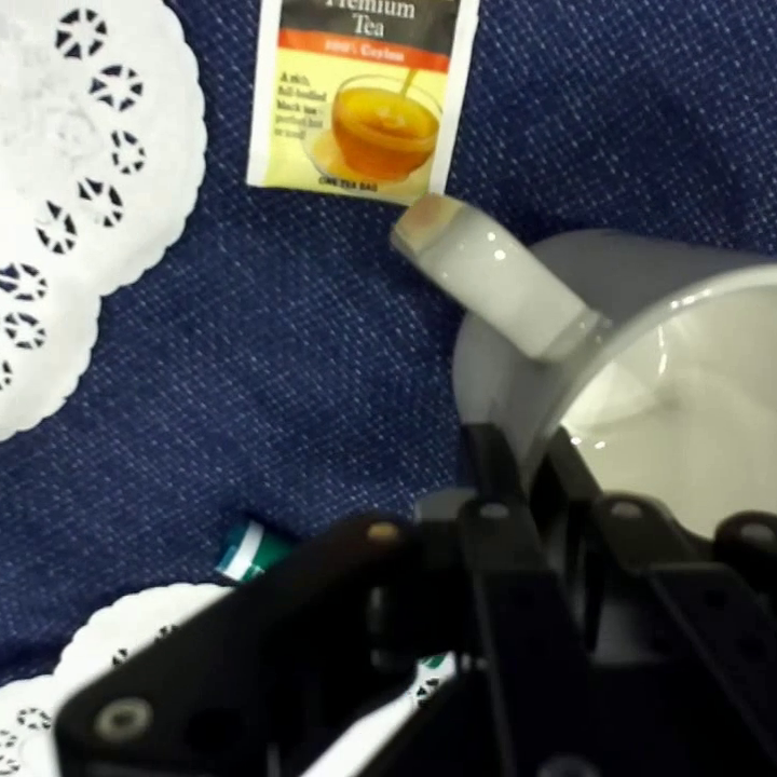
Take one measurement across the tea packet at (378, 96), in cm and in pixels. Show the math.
Actual size ≈ 5.8 cm
Edges: (255, 87), (461, 103)
Size in the image = √((461 - 255)² + (103 - 87)²) = 207 px
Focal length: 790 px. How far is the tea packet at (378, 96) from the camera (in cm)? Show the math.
Distance = focal length × actual size / size in the image = 790 × 5.8 / 207 = 22.1 cm
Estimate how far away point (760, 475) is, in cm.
19.5
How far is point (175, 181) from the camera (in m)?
0.225
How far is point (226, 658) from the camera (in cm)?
9.3
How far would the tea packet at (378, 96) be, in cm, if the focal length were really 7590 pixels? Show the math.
Distance = focal length × actual size / size in the image = 7590 × 5.8 / 207 = 212.7 cm
